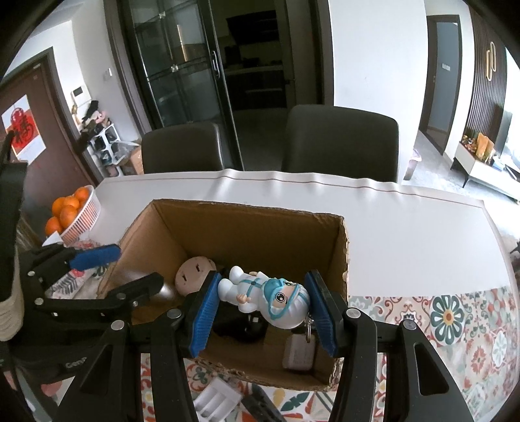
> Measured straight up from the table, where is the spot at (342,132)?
35 millimeters
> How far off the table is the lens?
294 millimeters
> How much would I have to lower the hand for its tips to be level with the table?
173 millimeters
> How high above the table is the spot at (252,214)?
150 millimeters
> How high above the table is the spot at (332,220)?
153 millimeters
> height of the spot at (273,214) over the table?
152 millimeters
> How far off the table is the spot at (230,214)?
147 millimeters
